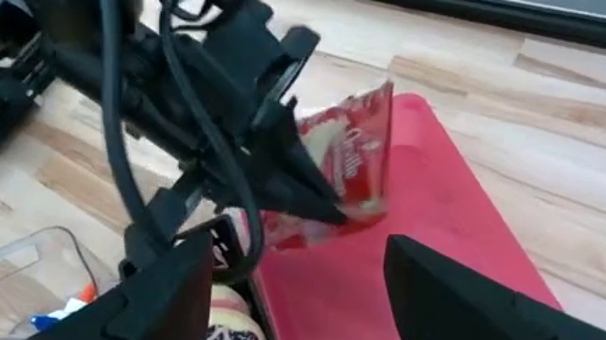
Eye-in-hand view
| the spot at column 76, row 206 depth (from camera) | 50.6 centimeters |
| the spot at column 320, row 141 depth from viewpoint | 32.0 centimeters |
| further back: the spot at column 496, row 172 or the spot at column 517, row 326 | the spot at column 496, row 172 |
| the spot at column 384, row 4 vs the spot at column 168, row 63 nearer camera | the spot at column 168, row 63 |
